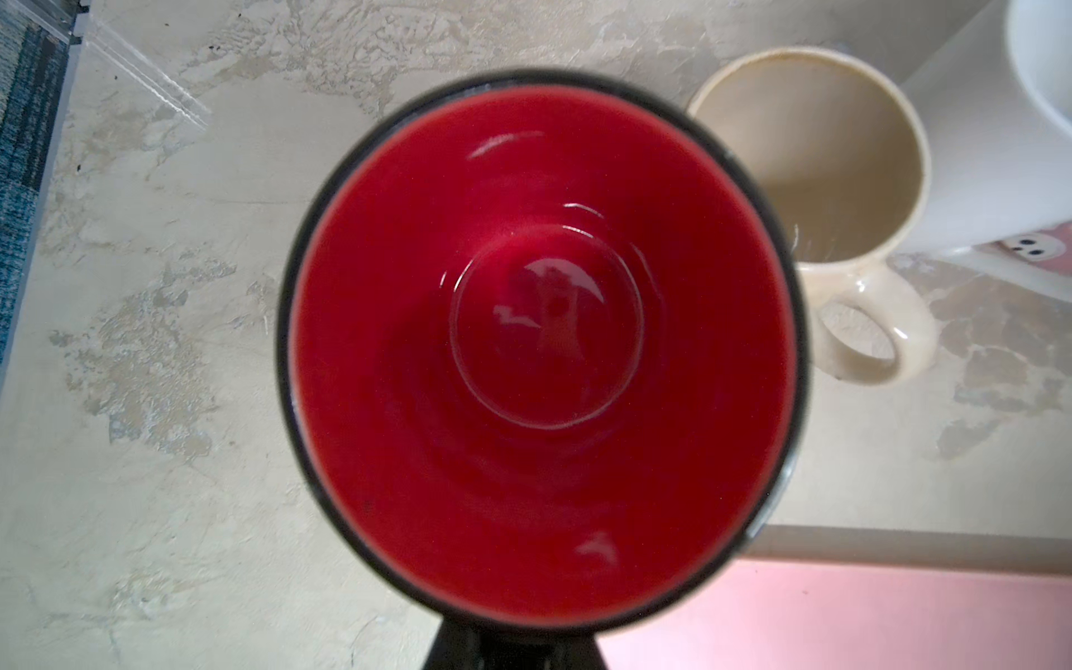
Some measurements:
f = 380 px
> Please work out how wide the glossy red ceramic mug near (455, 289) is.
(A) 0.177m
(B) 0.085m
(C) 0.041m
(B)
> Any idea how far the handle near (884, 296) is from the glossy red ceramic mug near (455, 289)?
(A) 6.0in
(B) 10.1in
(A)
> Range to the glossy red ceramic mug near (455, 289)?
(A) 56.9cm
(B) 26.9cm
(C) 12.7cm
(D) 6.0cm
(C)
